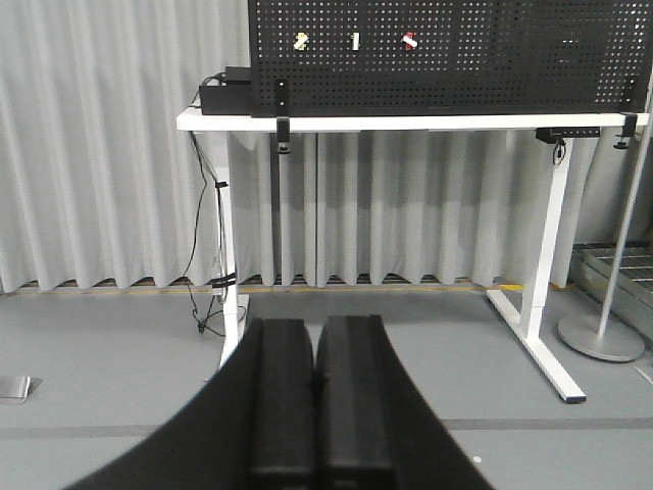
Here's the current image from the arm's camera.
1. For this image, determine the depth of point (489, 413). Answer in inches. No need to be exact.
about 58 in
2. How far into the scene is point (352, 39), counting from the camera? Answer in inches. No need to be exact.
about 47 in
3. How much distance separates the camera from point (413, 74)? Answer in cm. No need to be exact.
about 123 cm
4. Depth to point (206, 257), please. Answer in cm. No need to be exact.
about 213 cm
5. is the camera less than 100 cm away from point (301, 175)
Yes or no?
no
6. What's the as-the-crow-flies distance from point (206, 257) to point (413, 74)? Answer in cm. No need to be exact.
about 125 cm
